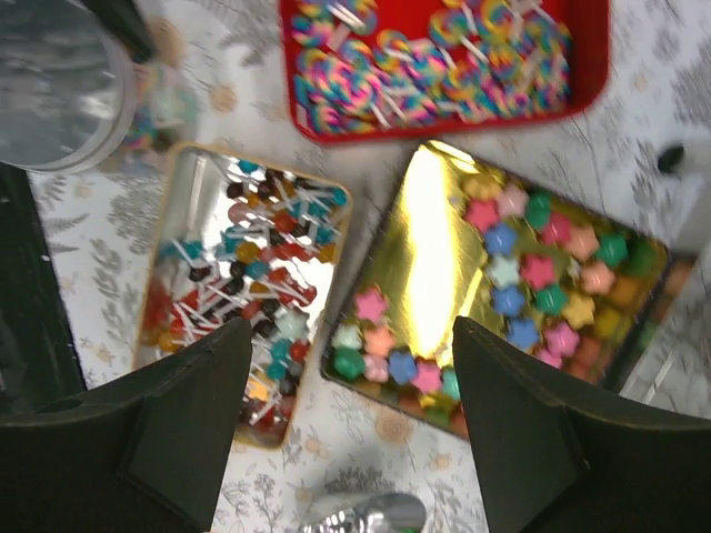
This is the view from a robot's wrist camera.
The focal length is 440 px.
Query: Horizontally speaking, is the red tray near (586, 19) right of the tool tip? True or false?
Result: true
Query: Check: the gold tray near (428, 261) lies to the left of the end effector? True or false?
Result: false
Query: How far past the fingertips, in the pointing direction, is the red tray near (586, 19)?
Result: 20.1 cm
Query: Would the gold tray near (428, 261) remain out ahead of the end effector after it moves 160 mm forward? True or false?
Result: false
